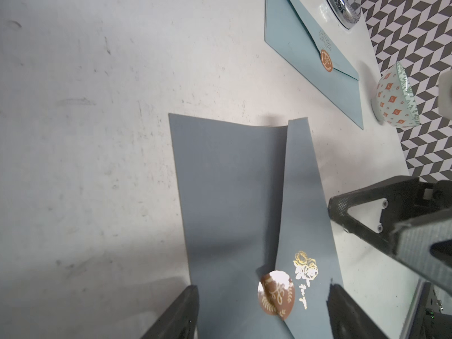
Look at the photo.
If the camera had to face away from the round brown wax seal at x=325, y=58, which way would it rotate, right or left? left
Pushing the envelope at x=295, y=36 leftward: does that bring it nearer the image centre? yes
